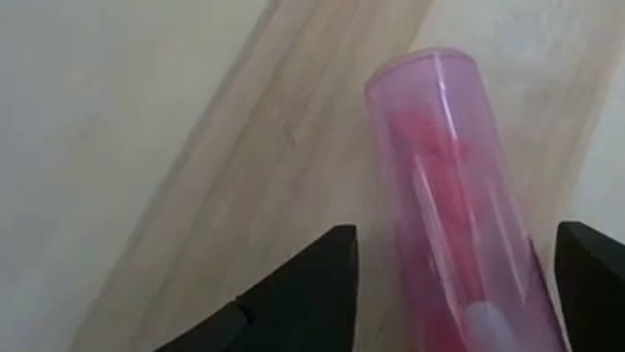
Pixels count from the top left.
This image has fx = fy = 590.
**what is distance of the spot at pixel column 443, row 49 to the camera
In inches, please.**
4.8 inches

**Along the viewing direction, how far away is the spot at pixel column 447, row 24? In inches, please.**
5.2 inches

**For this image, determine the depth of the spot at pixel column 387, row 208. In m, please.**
0.118 metres

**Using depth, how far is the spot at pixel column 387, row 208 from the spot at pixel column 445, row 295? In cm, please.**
2.2 centimetres

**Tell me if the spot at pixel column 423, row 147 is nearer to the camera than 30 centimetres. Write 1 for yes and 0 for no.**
1

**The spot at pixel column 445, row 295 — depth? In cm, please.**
10.4 centimetres

